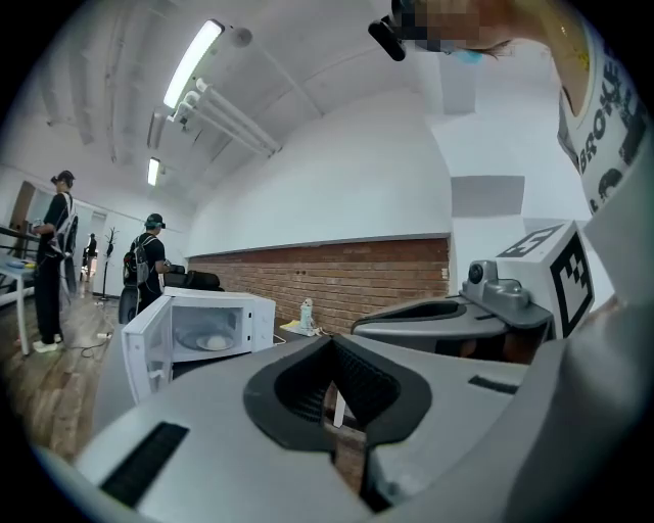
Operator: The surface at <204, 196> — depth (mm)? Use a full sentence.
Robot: The distance from the camera to the surface at <204, 196> is 3380 millimetres.
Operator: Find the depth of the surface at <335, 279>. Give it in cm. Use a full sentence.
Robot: From the lens, the surface at <335, 279> is about 118.3 centimetres away.
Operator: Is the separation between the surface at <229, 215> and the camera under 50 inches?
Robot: no
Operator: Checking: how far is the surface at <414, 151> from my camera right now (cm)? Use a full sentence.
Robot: Along the camera's viewing axis, the surface at <414, 151> is 90.2 centimetres out.
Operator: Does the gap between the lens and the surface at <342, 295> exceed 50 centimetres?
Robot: yes
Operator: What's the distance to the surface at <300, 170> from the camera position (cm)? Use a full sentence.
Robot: The surface at <300, 170> is at a depth of 145.8 centimetres.
